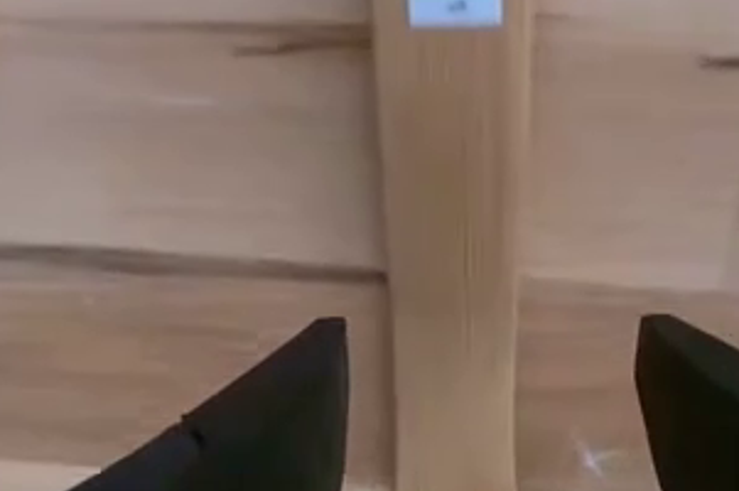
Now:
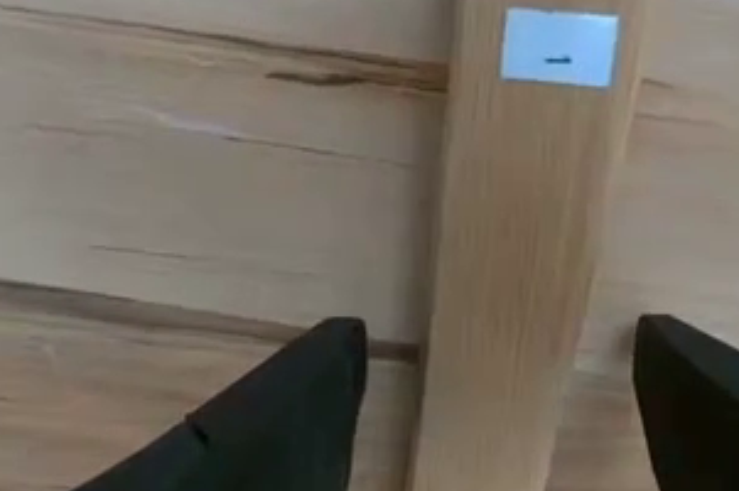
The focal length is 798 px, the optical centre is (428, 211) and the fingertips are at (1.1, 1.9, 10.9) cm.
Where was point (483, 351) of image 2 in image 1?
[438, 273]
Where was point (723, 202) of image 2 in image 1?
[637, 115]
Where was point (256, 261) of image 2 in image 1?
[246, 209]
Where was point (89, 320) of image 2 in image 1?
[119, 273]
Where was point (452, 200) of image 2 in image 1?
[388, 141]
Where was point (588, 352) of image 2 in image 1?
[539, 263]
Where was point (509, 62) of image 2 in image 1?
[416, 15]
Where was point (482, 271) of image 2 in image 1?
[424, 196]
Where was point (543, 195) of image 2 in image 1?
[465, 128]
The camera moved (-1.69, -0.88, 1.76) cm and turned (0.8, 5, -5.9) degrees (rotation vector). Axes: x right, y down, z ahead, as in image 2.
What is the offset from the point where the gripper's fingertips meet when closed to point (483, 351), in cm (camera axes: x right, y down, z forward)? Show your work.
Same point in image 1: (438, 273)
Lens distortion: small
Corrected for the turn = (438, 273) rotated by (-0.8, -5, 5.9) degrees = (361, 282)
Disparity in x = 361 - 483 = -122 px
Pixels from centre = 361 - 428 = -67 px
Depth = (focal length * move right - pixels from centre * move ahead) / disparity = (798 * (-1.69) - (-67) * 1.76) / (-122) = (-1348.62 - (-117.92)) / (-122) = -1230.7 / (-122) = 10.1 cm
Right of the camera = (x - centre x) * depth / focal length = (483 - 428) * 10.1 / 798 = 0.7 cm
Down from the camera = (y - centre y) * depth / focal length = (351 - 211) * 10.1 / 798 = 1.8 cm
Offset = (right, down, depth) - fingertips = (0.7, 1.8, 10.1) - (1.1, 1.9, 10.9) = (-0.4, -0.1, -0.8) cm
Between the fingers? yes
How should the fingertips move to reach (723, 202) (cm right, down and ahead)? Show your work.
Same point in image 1: (637, 115)
Lens distortion: small
Corrected for the turn = (637, 115) rotated by (-0.8, -5, 5.9) degrees = (572, 146)
Disparity in x = 572 - 723 = -151 px
Pixels from centre = 572 - 428 = 144 px
Depth = (focal length * move right - pixels from centre * move ahead) / disparity = (798 * (-1.69) - 144 * 1.76) / (-151) = (-1348.62 - 253.44) / (-151) = -1602.06 / (-151) = 10.6 cm
Right of the camera = (x - centre x) * depth / focal length = (723 - 428) * 10.6 / 798 = 3.9 cm
Down from the camera = (y - centre y) * depth / focal length = (202 - 211) * 10.6 / 798 = -0.1 cm
Offset = (right, down, depth) - fingertips = (3.9, -0.1, 10.6) - (1.1, 1.9, 10.9) = (2.8, -2.0, -0.3) cm
Between the fingers? no
